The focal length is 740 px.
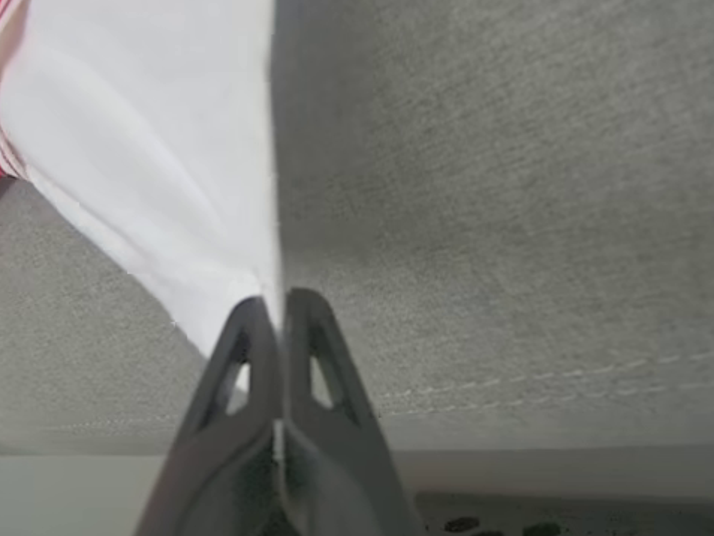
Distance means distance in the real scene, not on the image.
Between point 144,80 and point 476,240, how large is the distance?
79 millimetres

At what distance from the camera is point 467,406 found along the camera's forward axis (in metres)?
0.153

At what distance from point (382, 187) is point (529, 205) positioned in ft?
0.107

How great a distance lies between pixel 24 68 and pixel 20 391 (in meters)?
0.175

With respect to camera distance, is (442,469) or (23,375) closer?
(442,469)

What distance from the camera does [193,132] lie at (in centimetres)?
15.1

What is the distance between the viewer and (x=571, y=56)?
0.408 feet

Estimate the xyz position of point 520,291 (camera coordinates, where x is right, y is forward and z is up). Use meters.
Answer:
(0.030, 0.141, -0.004)

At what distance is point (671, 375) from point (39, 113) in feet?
0.494

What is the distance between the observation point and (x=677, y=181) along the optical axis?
11.9cm

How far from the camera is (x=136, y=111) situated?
0.160 m

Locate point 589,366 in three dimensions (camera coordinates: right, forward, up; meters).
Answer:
(0.040, 0.135, -0.017)

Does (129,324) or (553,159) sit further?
(129,324)

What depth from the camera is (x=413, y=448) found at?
164mm

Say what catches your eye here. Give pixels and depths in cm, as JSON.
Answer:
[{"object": "white sleeve", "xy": [150, 69], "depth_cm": 15.7}]

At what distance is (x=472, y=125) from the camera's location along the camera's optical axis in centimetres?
13.8

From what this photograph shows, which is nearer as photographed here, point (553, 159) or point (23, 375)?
point (553, 159)

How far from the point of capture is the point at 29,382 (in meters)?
0.297
